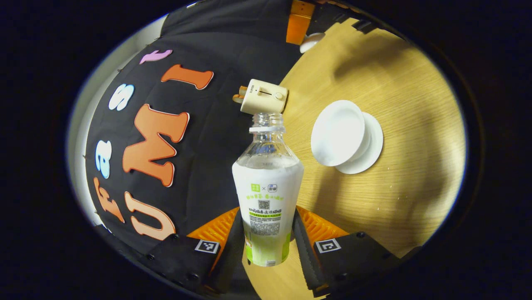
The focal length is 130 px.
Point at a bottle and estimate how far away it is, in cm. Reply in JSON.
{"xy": [268, 166], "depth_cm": 8.8}
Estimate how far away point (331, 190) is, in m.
0.204
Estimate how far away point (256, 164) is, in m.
0.090
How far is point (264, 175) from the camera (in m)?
0.085
